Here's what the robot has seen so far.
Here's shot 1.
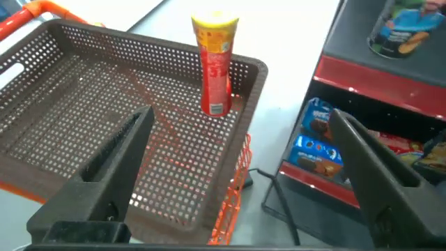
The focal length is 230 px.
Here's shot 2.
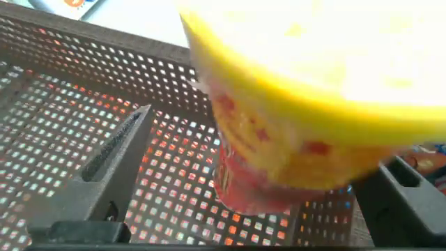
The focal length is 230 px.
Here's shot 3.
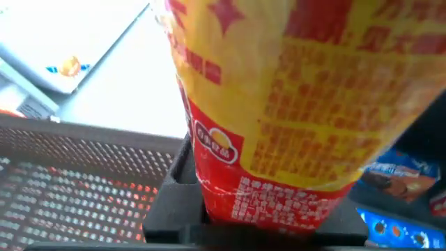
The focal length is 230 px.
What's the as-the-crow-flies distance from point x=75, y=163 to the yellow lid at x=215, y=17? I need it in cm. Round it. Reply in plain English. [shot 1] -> The distance separating point x=75, y=163 and the yellow lid at x=215, y=17 is roughly 36 cm.
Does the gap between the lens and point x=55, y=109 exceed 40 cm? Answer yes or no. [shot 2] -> No.
